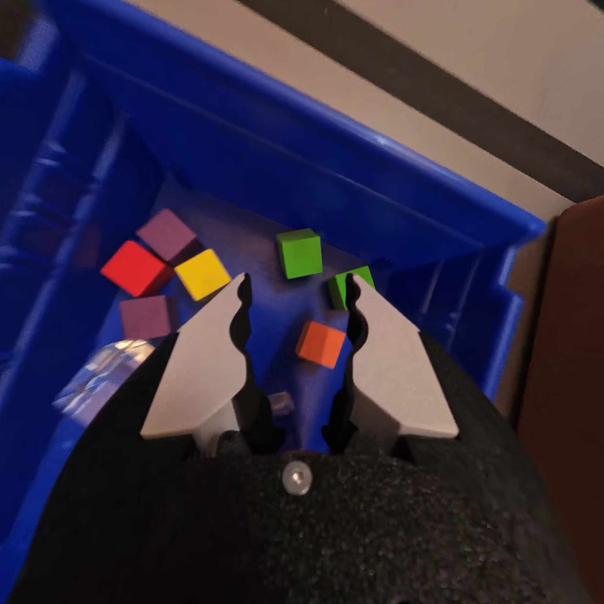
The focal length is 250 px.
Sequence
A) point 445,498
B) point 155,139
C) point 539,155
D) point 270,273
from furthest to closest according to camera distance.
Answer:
1. point 539,155
2. point 270,273
3. point 155,139
4. point 445,498

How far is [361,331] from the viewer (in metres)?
0.097

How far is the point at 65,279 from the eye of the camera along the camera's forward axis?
0.133 meters

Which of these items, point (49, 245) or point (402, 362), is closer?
point (402, 362)

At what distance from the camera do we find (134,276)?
0.153m

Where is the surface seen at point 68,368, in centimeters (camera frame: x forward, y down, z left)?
(16.0, 4.2, 14.7)

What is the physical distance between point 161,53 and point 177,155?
64mm

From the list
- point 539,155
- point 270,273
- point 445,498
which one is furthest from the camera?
point 539,155

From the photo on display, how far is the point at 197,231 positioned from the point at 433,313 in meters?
0.166

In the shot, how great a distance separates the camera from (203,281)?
0.160 m

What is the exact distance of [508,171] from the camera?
0.757ft

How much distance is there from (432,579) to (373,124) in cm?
25.9

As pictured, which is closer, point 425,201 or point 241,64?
point 241,64

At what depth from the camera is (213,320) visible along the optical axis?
9.7cm

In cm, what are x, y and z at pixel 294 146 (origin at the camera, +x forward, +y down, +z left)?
(11.5, -7.0, 0.3)

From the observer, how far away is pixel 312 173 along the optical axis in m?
0.127

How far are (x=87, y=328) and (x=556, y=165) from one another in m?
0.410

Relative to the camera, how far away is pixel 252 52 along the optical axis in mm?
195

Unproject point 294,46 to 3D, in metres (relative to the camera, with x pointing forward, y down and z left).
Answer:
(0.201, -0.201, 0.006)

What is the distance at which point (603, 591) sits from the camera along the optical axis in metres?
0.136

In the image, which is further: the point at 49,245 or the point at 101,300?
the point at 101,300

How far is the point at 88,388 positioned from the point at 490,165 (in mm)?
342

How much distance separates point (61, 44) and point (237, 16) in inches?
6.40
